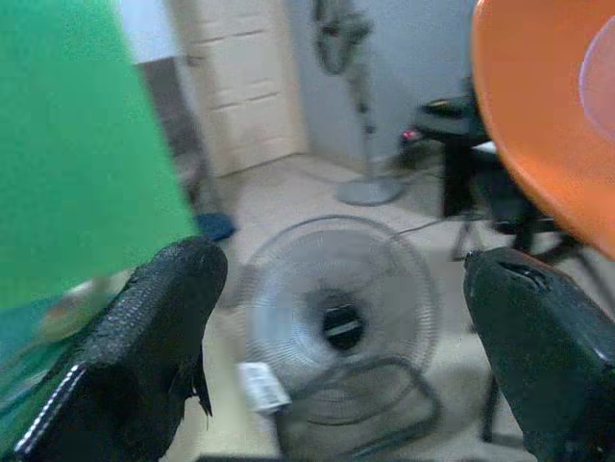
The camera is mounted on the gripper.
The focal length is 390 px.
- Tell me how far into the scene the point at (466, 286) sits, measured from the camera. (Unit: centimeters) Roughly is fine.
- 10 centimeters
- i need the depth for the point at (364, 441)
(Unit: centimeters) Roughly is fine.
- 86 centimeters
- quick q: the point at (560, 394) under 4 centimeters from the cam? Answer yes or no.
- No
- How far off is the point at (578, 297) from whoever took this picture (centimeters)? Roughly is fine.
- 7 centimeters
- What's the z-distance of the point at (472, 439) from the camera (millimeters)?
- 822 millimeters
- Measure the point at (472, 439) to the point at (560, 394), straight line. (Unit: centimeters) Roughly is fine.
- 91 centimeters
